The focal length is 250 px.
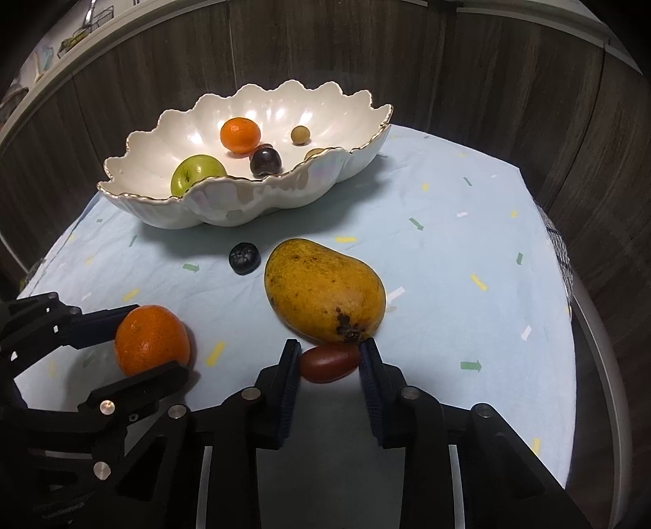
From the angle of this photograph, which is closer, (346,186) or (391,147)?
(346,186)

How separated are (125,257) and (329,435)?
0.21m

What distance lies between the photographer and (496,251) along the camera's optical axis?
166 millimetres

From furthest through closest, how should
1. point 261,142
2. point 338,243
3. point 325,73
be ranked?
point 325,73 > point 261,142 > point 338,243

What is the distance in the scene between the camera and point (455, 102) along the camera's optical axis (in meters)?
0.38

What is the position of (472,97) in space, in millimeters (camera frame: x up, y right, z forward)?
(348, 273, 323)

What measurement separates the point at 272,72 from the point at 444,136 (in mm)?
394

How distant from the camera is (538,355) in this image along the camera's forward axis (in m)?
0.11

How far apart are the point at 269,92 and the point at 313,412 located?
36.8 centimetres

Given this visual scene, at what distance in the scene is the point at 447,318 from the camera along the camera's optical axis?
0.14 metres

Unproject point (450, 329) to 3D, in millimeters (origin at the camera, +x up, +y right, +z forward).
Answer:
(-28, 70, 131)

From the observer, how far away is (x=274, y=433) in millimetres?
65

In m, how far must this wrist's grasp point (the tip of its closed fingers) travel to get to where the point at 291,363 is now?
0.03

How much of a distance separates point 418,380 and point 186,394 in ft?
0.40

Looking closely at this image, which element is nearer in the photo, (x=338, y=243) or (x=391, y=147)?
(x=338, y=243)

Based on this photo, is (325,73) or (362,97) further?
(325,73)

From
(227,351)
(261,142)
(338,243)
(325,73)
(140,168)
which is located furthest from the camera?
(325,73)

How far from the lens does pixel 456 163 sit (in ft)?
0.82

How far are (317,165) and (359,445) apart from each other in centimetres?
14.2

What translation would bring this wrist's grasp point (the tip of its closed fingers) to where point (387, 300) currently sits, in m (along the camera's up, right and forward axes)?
(0.024, 0.034, 0.015)

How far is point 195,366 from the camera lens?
4.70 inches

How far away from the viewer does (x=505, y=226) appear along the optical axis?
0.18 meters

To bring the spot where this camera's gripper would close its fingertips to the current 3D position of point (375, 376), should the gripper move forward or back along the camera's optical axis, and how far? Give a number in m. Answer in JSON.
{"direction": "back", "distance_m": 0.040}

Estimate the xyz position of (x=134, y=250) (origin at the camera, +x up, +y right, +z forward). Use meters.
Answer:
(0.026, -0.172, 0.172)

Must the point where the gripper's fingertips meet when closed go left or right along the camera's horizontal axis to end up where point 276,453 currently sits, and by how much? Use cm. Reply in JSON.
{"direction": "left", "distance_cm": 2.5}

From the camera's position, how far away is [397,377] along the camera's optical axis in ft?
0.30

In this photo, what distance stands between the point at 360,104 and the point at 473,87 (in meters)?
0.31
